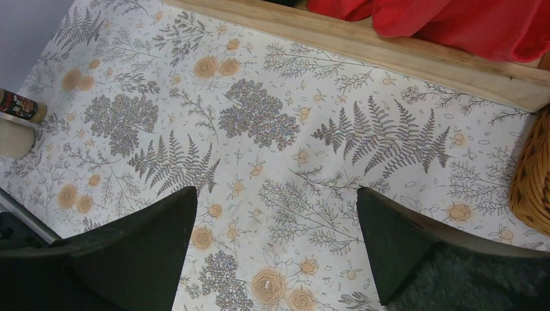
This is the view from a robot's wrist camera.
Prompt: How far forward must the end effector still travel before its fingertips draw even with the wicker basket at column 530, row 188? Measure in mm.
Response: Approx. 50 millimeters

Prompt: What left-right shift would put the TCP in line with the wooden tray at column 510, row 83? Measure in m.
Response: 0.23 meters to the right

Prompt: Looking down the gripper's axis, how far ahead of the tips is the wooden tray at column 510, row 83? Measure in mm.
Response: Approx. 151 millimeters

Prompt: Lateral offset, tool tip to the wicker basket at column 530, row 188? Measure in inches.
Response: 8 inches to the right

